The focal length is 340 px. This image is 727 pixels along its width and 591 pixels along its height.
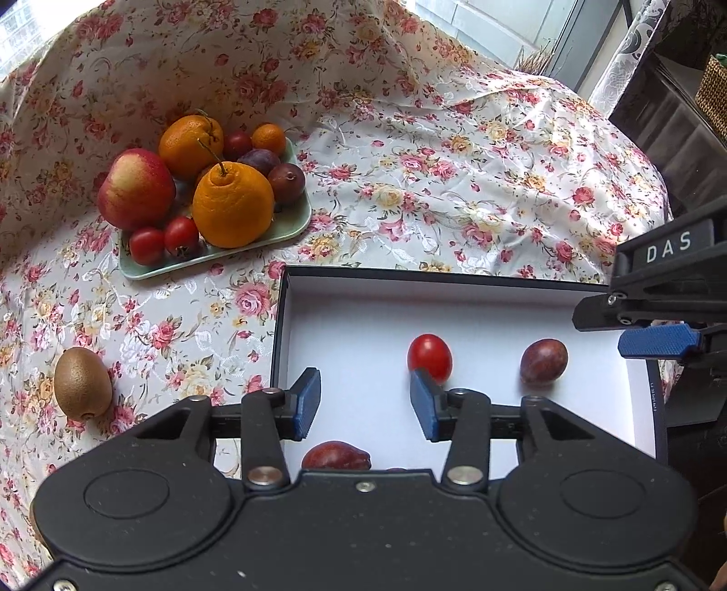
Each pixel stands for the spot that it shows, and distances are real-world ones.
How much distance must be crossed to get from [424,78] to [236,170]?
1.022ft

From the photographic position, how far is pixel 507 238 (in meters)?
0.285

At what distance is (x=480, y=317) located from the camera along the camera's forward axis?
26.0 cm

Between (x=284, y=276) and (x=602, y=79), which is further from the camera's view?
(x=602, y=79)

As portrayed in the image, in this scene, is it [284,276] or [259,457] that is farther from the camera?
[284,276]

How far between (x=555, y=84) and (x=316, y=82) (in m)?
0.378

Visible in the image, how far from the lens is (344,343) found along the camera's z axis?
0.792 feet

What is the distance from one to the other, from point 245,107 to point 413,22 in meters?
0.251

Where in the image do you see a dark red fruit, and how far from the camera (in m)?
(335, 456), 0.183 m

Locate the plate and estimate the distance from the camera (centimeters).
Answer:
(297, 222), 28.2 centimeters

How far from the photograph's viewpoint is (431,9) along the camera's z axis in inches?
97.55

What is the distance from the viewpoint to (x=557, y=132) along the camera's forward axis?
0.340 meters

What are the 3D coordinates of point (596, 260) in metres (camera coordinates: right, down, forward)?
(0.250, -0.039, 0.307)

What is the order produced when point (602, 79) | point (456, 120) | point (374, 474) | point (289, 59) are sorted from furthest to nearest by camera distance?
point (602, 79) → point (456, 120) → point (289, 59) → point (374, 474)

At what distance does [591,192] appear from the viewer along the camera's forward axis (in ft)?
0.997

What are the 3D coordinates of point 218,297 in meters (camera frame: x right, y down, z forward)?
(-0.117, 0.001, 0.249)

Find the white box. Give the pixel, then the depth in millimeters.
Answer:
(455,282), 236 millimeters

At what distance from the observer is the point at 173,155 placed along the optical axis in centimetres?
25.0

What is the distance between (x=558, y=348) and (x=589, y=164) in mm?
238

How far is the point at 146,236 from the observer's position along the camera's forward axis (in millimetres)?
236
